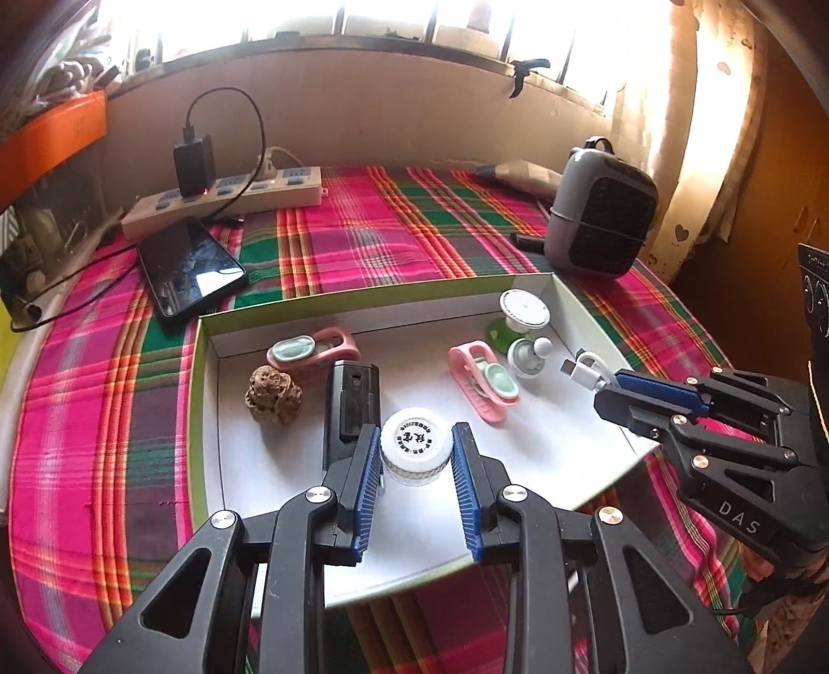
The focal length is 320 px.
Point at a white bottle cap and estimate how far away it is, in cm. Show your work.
Location: (415, 438)
Opposite edges: (416, 407), (416, 485)
Apparent size = 485 - 407 = 78 px
Physical size ≈ 2.9 cm
Depth = focal length * physical size / apparent size = 320 * 2.9 / 78 = 11.9 cm
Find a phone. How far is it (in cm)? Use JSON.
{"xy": [191, 272], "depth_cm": 20.8}
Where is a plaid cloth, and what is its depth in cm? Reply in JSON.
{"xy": [300, 251], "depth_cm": 25.4}
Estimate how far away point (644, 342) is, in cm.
25.4
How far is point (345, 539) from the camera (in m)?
0.068
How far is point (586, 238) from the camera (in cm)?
26.1
